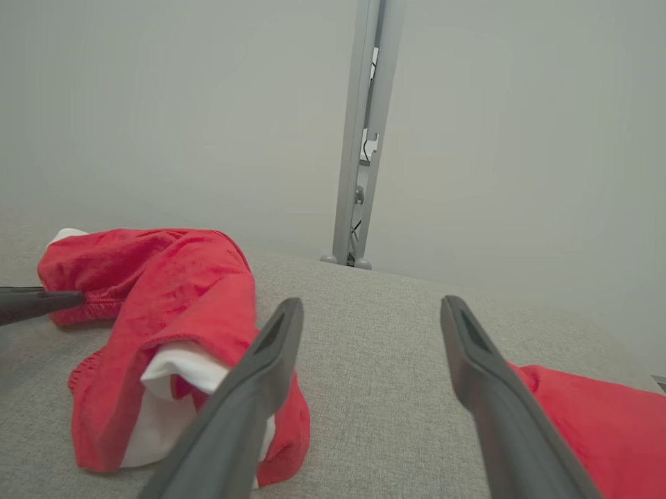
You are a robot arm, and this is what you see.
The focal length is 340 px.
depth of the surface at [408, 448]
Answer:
213 millimetres
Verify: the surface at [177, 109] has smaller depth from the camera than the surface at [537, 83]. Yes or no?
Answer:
no
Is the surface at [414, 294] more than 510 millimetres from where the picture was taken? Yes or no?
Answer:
no
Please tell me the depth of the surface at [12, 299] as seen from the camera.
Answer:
219 millimetres
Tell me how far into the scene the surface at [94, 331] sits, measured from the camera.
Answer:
278 millimetres
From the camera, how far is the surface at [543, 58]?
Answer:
538 millimetres
